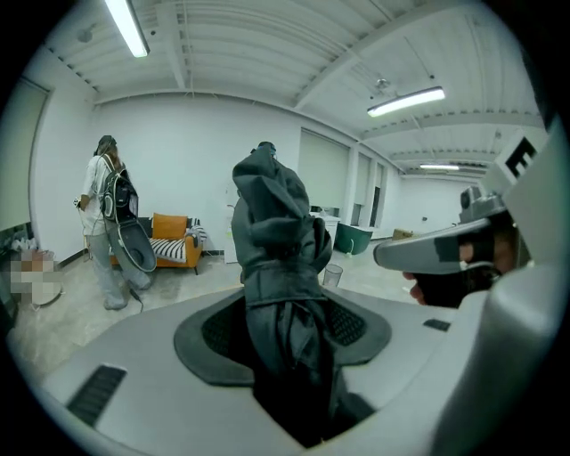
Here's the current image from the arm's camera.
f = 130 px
Of the spot at (x=336, y=156) and the spot at (x=186, y=192), which is a longer way from the camera? Tell me briefly.
Answer:
I think the spot at (x=336, y=156).
Range to the spot at (x=229, y=131) (centimetres)? Tell me briefly.
Answer:
Looks like 174 centimetres.
Which is nearest the camera out of the spot at (x=366, y=226) and the spot at (x=216, y=262)? Tell me briefly.
Answer:
The spot at (x=216, y=262) is nearer.
How far away from the viewer does the spot at (x=374, y=145) sit (centimetres)? Tell me briefly.
Answer:
About 289 centimetres from the camera.
Is the separation between the spot at (x=173, y=184) and the camera under 72 centimetres? Reply YES or NO.
Answer:
NO
Report the point-to-point distance between the spot at (x=374, y=145) and the spot at (x=173, y=184). Report lengths in centimetres. Tell me briefly.
Answer:
Estimated: 451 centimetres.
